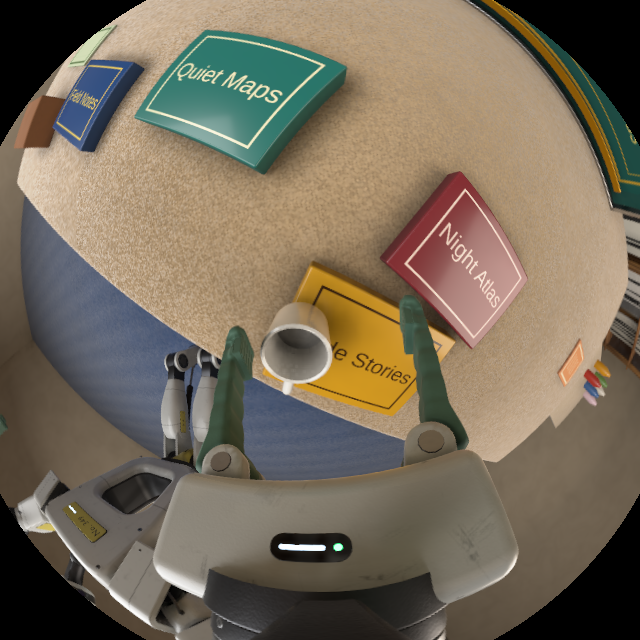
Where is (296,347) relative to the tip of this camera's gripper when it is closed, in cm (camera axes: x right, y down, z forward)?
(-3.0, 2.6, 7.8)

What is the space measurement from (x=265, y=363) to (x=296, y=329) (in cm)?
6.1

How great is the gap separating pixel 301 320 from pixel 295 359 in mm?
65

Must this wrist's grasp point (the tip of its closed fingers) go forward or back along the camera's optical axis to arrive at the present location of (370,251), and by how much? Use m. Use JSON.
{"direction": "forward", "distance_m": 0.070}

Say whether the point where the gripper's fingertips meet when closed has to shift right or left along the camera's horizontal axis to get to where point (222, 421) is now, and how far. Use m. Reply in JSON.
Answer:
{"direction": "left", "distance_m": 0.048}

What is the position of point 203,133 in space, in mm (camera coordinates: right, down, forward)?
(-122, -195, 147)

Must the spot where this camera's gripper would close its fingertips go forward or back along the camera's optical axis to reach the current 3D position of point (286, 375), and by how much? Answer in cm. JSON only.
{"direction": "forward", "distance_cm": 3.4}

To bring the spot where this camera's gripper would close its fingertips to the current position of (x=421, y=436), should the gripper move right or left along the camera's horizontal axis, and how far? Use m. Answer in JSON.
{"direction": "right", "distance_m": 0.032}

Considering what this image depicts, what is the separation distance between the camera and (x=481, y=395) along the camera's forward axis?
363 mm

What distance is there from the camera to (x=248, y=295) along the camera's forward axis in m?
0.27

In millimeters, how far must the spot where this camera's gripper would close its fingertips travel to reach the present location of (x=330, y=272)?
79

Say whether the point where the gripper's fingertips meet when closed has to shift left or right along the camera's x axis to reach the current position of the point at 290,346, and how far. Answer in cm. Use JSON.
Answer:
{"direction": "left", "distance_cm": 3.7}

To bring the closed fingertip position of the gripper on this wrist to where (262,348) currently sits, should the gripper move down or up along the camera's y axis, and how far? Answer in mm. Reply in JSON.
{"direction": "down", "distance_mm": 19}

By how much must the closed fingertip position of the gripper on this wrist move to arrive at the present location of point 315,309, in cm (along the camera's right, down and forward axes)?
(-0.7, -1.7, 5.0)

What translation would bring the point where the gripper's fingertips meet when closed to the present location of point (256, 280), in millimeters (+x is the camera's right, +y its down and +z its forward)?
(-81, -55, 85)

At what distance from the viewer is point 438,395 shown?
3.09 inches

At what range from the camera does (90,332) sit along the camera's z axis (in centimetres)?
136.2

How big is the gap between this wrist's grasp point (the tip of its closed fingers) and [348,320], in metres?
0.08

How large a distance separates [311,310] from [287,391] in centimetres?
8.9

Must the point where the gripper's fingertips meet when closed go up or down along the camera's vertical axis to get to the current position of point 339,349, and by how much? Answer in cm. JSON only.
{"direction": "down", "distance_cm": 3.0}
